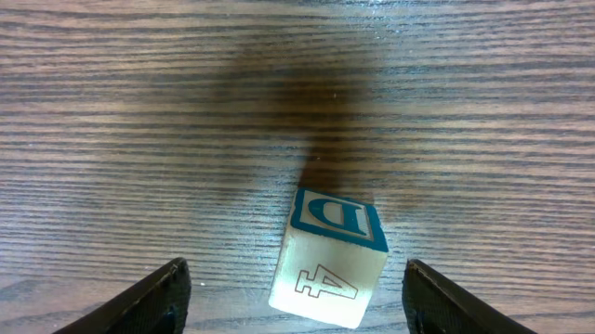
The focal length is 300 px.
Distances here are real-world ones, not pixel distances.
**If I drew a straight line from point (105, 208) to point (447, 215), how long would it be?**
It comes to 5.3 inches.

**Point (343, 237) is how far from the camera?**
Roughly 3.4 inches from the viewpoint.

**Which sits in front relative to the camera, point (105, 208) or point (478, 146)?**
The nearer one is point (478, 146).

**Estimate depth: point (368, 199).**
It's 4.4 inches away.

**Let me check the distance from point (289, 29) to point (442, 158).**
roughly 2.6 inches

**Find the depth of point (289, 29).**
I'd say 3.7 inches.

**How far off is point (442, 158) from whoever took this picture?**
Approximately 4.1 inches.

